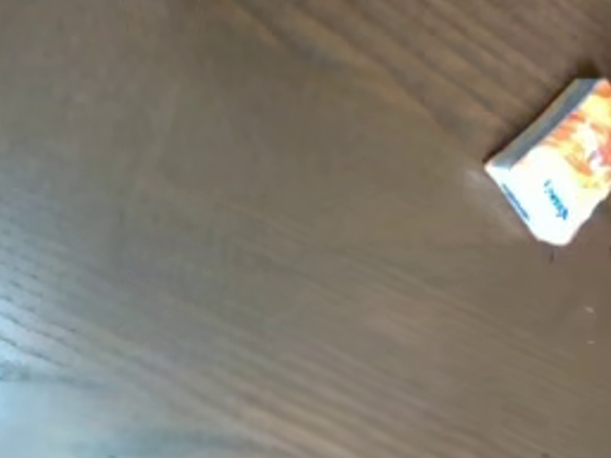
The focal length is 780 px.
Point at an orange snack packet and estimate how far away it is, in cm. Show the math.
Pixel: (583, 149)
Edge pixels: (537, 122), (604, 194)
Size in pixels = √((604 - 537)² + (194 - 122)²) = 98 px
Real size ≈ 4.9 cm
Distance = focal length · real size / size in pixels = 780 · 4.9 / 98 = 39.0 cm
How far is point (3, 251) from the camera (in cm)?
35.5
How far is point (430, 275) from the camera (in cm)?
40.4
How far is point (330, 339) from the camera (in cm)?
39.2
